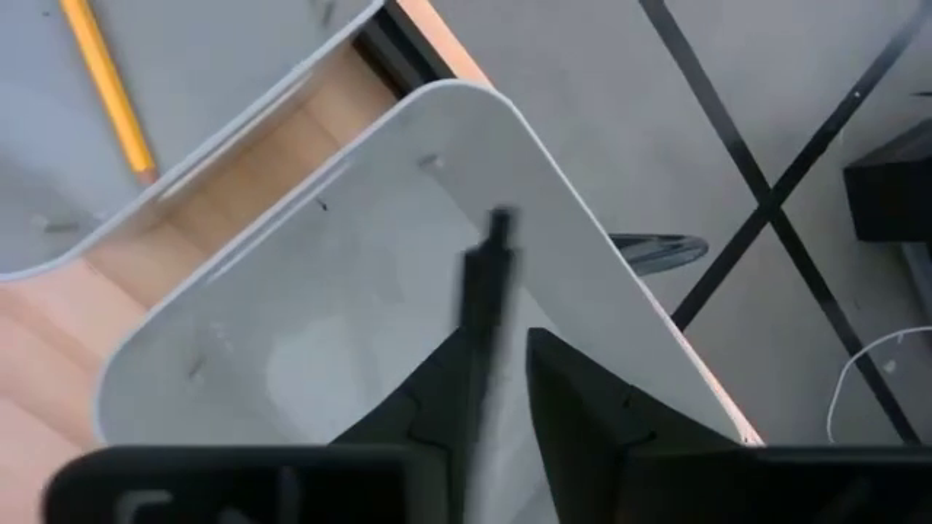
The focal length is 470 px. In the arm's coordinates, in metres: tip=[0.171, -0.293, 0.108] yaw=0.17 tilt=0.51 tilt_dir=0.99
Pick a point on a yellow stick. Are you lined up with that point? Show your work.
Yellow stick: pixel (89, 37)
Where the gripper would land: (399, 307)
Error right in the picture ~ -0.111 m
Error up in the picture ~ 0.096 m
Picture right, in the arm's axes = (cos(yaw), sin(yaw)) = (cos(0.17), sin(0.17)) = (0.986, 0.169)
Picture up, in the arm's axes = (-sin(yaw), cos(yaw)) = (-0.169, 0.986)
Move = error right * picture right + error up * picture up = -0.111 * (0.986, 0.169) + 0.096 * (-0.169, 0.986) = (-0.126, 0.076) m
Goal = tip + move = (0.171, -0.293) + (-0.126, 0.076) = (0.045, -0.217) m
Distance to move = sqrt((-0.126)**2 + 0.076**2) = 0.147 m
Lined up (within 0.02 m)? 0.147 >= 0.02, so no
